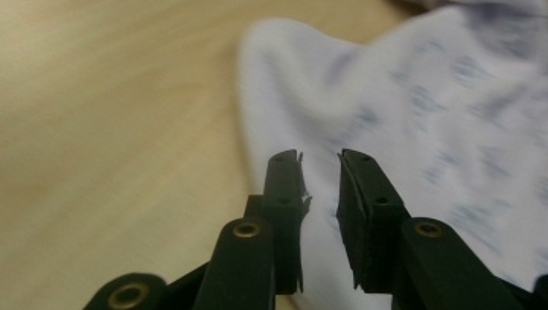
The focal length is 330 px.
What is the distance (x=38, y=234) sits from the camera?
0.385ft

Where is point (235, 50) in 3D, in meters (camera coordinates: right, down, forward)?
(-0.022, -0.061, 0.193)

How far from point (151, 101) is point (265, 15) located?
0.336ft

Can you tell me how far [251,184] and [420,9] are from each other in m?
0.238

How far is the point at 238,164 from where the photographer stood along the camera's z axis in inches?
5.99

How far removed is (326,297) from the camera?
0.096 metres

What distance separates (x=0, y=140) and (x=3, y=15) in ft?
0.244

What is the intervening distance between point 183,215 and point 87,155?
1.84 inches

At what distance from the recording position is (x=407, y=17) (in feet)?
0.876

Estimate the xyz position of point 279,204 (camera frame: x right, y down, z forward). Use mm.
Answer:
(1, 11, 73)

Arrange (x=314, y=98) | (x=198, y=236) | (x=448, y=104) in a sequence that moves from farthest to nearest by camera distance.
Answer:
(x=448, y=104) > (x=314, y=98) > (x=198, y=236)

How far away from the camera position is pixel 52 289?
11.0cm

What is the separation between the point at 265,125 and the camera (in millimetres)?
136

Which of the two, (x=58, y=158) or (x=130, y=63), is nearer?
(x=58, y=158)

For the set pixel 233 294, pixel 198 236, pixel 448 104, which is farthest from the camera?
pixel 448 104

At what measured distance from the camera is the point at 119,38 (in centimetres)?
17.5

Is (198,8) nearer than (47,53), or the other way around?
(47,53)

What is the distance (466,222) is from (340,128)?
71mm

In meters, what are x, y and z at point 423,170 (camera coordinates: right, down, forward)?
(0.073, 0.008, 0.158)

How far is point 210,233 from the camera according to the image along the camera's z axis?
0.133 metres

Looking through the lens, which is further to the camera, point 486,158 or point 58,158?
point 486,158

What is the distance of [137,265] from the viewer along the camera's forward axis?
12.0 centimetres

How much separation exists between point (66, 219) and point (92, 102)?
56 mm
